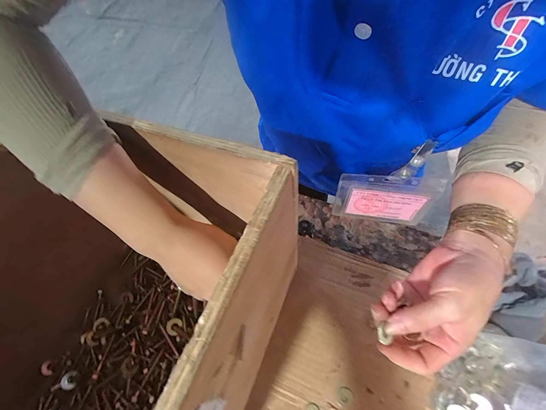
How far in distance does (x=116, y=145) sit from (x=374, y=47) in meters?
0.214

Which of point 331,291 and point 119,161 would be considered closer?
point 119,161

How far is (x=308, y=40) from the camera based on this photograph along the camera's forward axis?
0.206 m

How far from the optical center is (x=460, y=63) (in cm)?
19.3

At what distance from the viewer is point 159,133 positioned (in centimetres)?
23.0

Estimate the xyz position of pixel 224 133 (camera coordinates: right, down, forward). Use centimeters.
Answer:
(-34.0, -50.0, 190.5)

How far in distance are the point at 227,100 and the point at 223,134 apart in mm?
346

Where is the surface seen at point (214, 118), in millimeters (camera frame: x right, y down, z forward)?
(-428, -631, 1984)

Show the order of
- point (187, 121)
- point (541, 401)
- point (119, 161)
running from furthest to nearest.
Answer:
point (187, 121)
point (541, 401)
point (119, 161)

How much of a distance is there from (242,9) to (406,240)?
1.229ft

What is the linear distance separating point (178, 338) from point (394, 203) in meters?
0.291

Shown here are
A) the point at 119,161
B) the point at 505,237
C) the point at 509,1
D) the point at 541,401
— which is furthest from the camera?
the point at 541,401

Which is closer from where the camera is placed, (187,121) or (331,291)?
(331,291)

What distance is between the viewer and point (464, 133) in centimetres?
22.6

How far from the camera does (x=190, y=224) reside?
0.836 feet

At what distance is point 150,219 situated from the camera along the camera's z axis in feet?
0.731

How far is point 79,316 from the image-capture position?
367mm

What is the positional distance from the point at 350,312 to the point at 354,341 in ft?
0.118

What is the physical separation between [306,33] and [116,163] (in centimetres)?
17.8

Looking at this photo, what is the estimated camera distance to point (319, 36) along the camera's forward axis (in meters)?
0.201

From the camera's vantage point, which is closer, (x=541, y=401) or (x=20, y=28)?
(x=20, y=28)

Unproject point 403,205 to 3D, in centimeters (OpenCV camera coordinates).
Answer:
(14.5, 0.1, 30.3)

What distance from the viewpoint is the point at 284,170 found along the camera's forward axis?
199mm
